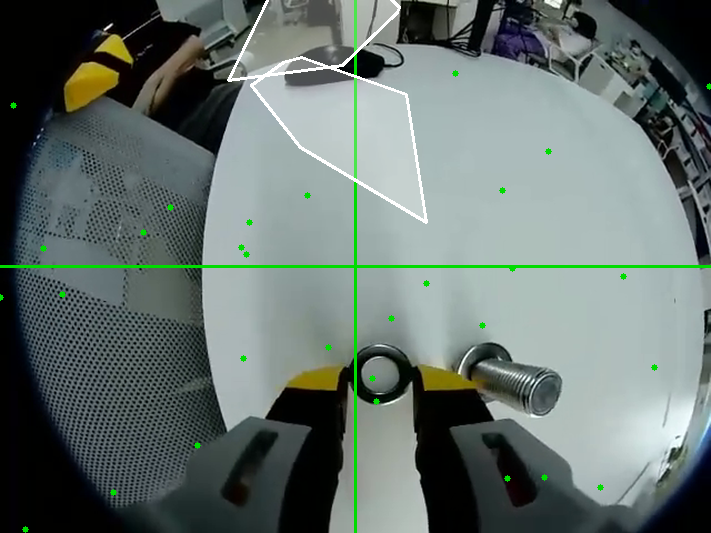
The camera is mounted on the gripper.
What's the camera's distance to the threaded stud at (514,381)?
0.071 m
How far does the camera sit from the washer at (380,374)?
0.123 m
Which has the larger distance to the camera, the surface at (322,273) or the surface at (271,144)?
The surface at (271,144)
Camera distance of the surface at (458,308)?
0.133 m
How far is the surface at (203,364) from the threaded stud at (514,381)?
0.210 m
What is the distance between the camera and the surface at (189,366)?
0.130 m
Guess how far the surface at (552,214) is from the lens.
0.149 m
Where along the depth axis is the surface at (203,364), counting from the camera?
0.144 m
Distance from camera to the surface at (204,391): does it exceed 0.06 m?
Yes
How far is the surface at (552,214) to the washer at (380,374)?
0.181 m
